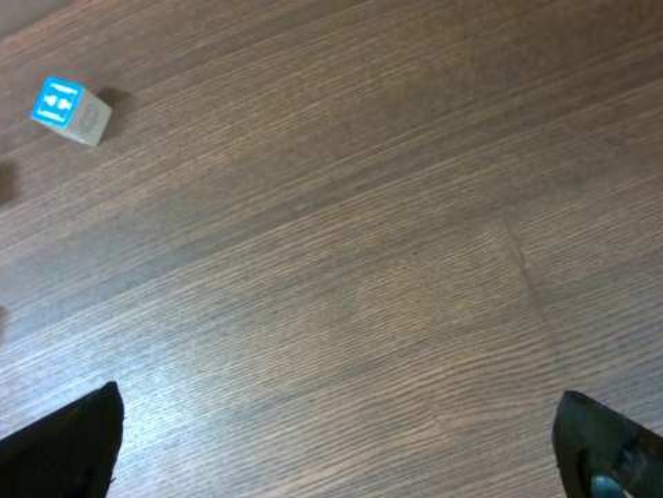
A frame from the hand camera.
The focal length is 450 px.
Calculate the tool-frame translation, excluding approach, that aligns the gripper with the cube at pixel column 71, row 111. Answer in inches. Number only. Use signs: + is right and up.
[-6.8, 1.3]

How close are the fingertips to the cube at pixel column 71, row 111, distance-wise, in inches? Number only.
11.2

